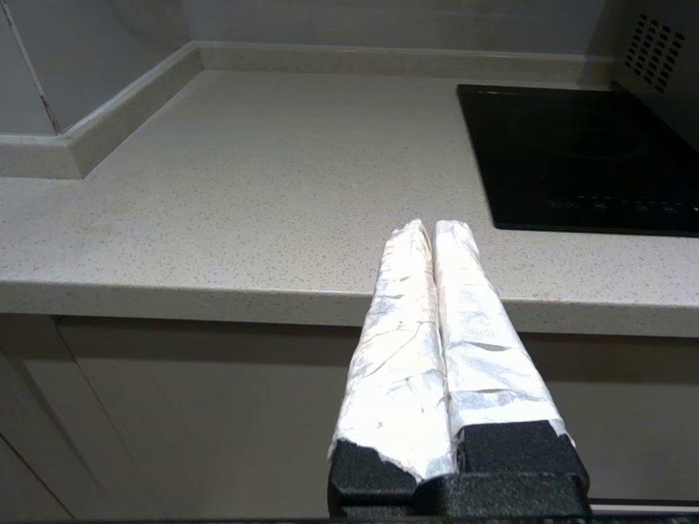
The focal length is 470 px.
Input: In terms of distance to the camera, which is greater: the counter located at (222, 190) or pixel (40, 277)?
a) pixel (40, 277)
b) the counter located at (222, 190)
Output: b
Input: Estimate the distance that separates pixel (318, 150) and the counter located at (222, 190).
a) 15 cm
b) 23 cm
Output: a
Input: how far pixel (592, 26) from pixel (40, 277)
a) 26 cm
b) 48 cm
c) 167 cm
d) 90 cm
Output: d
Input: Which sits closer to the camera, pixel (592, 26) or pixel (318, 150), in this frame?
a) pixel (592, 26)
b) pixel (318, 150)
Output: b
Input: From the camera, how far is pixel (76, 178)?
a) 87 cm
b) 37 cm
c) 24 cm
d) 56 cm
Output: d
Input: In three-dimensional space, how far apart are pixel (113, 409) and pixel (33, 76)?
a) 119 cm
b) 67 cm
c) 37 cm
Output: c
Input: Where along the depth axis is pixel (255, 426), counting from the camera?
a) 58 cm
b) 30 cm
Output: a
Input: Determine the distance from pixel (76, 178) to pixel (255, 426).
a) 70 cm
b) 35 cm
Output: b
